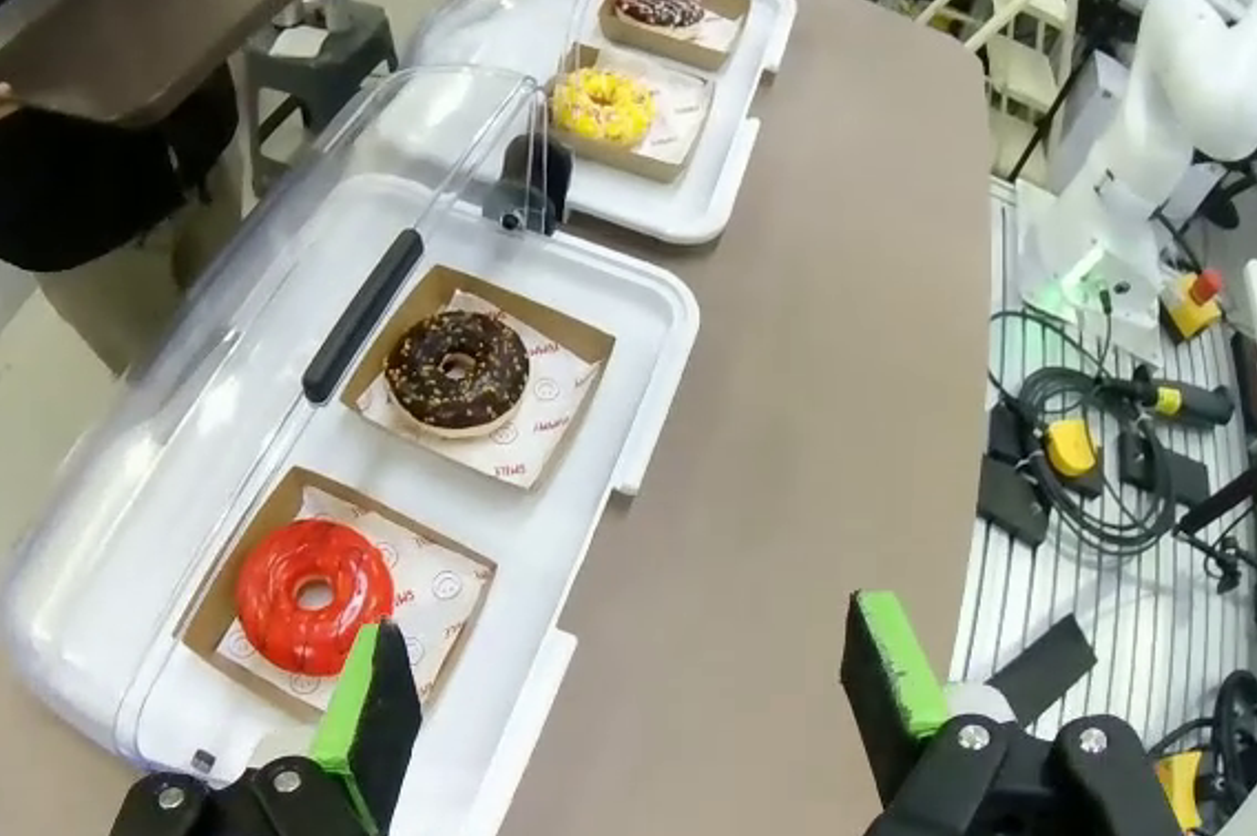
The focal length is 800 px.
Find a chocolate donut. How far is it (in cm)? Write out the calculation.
Position in the image: (456, 370)
Opposite edges: (417, 424), (499, 322)
Span in the image = sqrt((499 - 417)**2 + (424 - 322)**2) = 131 px
Real span ~ 8.9 cm
Depth = focal length * real span / span in the image = 800 * 8.9 / 131 = 54.4 cm
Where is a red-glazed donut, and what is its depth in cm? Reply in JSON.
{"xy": [299, 640], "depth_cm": 41.1}
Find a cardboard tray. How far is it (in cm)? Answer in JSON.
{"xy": [722, 1], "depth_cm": 81.2}
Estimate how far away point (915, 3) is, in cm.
208.5
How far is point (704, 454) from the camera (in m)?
0.541
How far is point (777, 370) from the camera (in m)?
0.583
